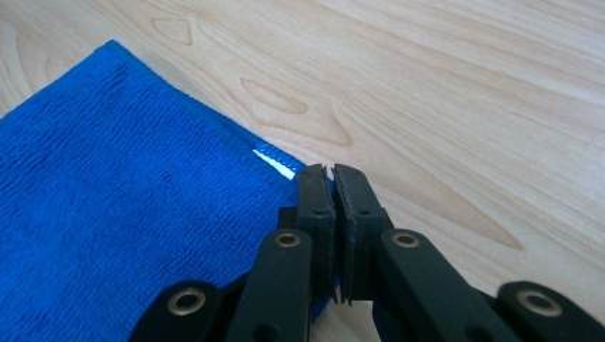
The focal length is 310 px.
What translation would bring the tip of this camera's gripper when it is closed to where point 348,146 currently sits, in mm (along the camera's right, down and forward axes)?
(11, -17, 18)

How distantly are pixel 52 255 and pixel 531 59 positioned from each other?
0.206 meters

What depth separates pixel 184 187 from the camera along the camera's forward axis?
10.1 cm

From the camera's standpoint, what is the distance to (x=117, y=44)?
128 mm

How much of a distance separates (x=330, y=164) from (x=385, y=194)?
25 millimetres

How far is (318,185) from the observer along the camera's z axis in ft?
0.284

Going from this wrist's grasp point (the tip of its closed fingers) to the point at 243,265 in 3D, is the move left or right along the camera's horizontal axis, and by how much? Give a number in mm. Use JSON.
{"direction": "left", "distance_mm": 26}

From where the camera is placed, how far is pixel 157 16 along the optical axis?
17.0 centimetres

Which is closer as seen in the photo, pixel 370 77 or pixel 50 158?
pixel 50 158

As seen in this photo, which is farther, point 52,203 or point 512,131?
point 512,131

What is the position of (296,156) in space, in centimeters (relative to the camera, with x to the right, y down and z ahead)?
(-0.2, -0.6, 12.9)

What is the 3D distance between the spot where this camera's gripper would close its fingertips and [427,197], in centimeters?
4.0

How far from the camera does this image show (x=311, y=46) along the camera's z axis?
0.507 feet

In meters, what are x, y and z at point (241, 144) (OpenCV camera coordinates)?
(-0.021, -0.009, 0.108)

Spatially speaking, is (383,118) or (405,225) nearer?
(405,225)

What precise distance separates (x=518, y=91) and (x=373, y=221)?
0.373 feet

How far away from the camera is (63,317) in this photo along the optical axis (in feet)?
0.281

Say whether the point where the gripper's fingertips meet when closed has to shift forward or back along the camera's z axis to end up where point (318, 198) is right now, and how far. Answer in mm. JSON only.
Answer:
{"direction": "back", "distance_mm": 32}

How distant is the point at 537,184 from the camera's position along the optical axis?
0.390ft

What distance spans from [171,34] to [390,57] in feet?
0.373

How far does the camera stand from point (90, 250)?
9.4 centimetres

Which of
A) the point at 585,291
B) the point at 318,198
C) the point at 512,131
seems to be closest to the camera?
the point at 318,198

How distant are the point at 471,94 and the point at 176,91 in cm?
12.5

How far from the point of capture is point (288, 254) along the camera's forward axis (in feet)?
0.205

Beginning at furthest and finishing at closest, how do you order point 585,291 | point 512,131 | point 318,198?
point 512,131
point 585,291
point 318,198

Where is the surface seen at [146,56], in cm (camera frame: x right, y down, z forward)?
(-8.0, -5.9, 15.8)
